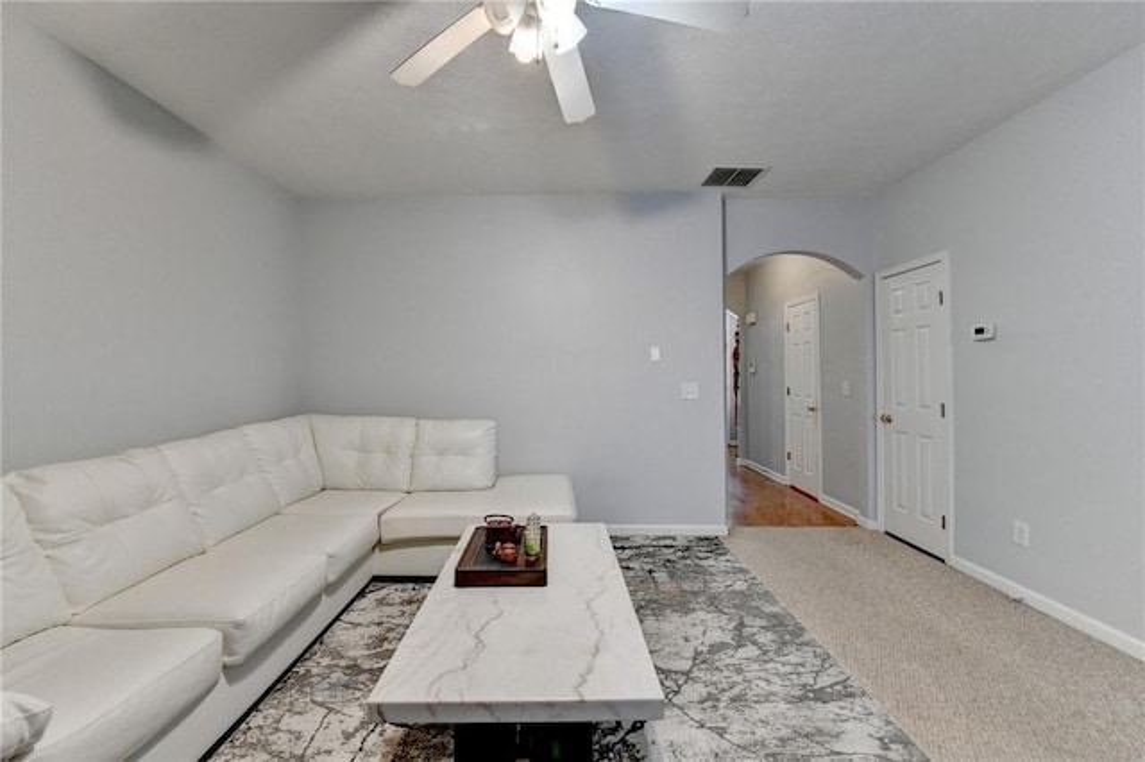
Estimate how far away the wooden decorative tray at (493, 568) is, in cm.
182.6
